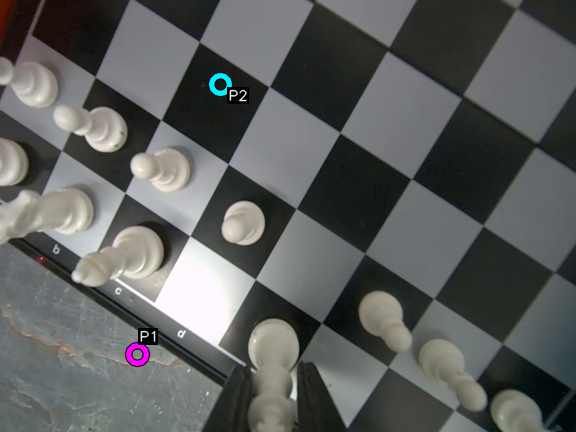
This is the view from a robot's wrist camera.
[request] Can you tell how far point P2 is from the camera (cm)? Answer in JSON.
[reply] {"result_cm": 10.6}
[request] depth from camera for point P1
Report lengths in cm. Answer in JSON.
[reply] {"result_cm": 13.3}
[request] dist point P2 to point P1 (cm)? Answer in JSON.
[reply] {"result_cm": 12.6}
